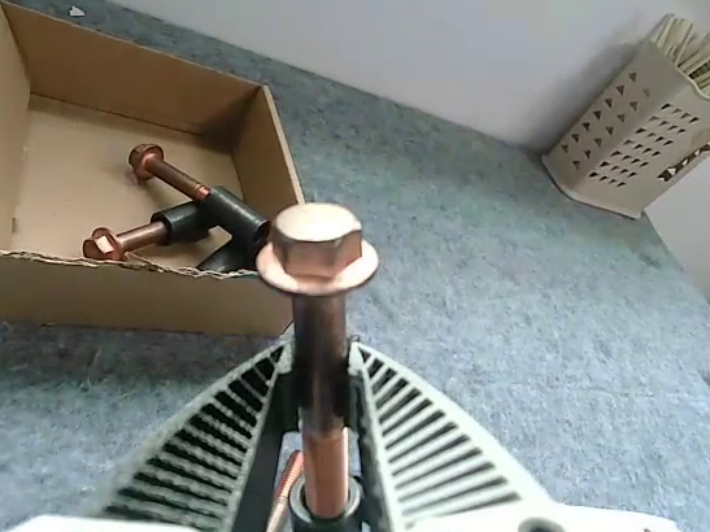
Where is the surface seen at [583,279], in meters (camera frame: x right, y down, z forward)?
(0.208, 0.012, 0.539)

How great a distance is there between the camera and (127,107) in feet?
1.121

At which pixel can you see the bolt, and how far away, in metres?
[317, 257], 0.093 metres

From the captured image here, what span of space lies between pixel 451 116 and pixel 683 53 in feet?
0.762

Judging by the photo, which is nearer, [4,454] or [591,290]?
[4,454]

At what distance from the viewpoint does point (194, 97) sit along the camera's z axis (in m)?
0.351

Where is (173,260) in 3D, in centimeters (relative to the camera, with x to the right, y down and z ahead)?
(-9.4, -0.3, 30.0)

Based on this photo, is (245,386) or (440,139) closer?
(245,386)

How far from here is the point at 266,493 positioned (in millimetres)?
97

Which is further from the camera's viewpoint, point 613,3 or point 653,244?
point 653,244

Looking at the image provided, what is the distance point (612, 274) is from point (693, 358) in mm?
104

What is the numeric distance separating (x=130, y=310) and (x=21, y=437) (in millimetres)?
64

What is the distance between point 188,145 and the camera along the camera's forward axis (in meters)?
0.363

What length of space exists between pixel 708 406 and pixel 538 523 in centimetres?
52.4

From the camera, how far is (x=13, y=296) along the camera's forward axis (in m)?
0.223

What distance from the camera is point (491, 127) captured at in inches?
24.91

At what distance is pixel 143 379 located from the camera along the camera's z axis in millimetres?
252

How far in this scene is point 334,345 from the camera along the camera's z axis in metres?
0.107
